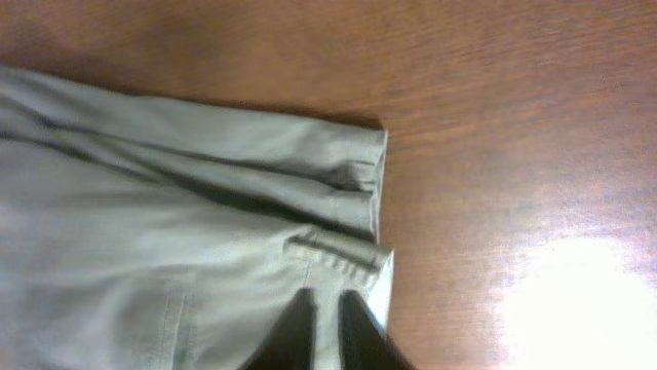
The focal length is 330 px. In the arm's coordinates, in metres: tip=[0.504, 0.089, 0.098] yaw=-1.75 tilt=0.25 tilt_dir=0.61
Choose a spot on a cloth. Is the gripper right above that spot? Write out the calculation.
Cloth: at (188, 209)
Where the gripper would land: (357, 202)
Offset right in the picture ~ -0.104 m
Offset up in the picture ~ -0.010 m
Picture right, in the arm's axes = (cos(yaw), sin(yaw)) = (cos(-1.75), sin(-1.75)) = (-0.178, -0.984)
Picture up, in the arm's axes = (-sin(yaw), cos(yaw)) = (0.984, -0.178)
Move = offset right * picture right + offset up * picture up = -0.104 * (-0.178, -0.984) + (-0.010) * (0.984, -0.178) = (0.009, 0.104) m
New position = tip + move = (0.504, 0.089) + (0.009, 0.104) = (0.513, 0.193) m
Distance to move = sqrt(0.009**2 + 0.104**2) = 0.104 m
Lined up (within 0.02 m)? 0.104 >= 0.02, so no
